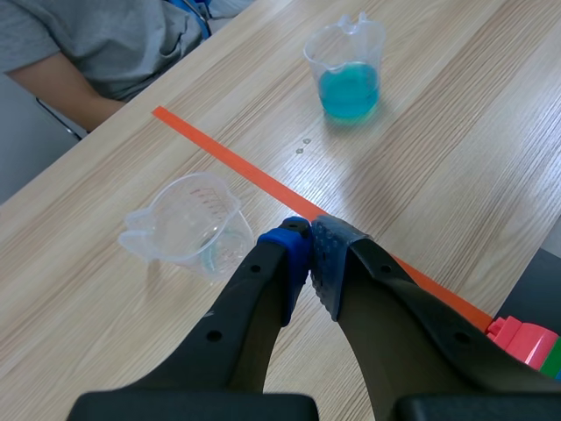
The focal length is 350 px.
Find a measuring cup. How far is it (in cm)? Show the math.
Position in the image: (344, 52)
Edge pixels: (337, 23), (368, 111)
Span in the image = sqrt((368 - 337)^2 + (111 - 23)^2) = 93 px
Physical span: about 11.5 cm
Depth = focal length * physical span / span in the image = 350 * 11.5 / 93 = 43.3 cm
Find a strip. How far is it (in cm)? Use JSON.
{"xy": [302, 206], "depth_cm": 40.0}
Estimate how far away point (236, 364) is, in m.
0.062
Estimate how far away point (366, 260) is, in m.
0.093
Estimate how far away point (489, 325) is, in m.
0.296
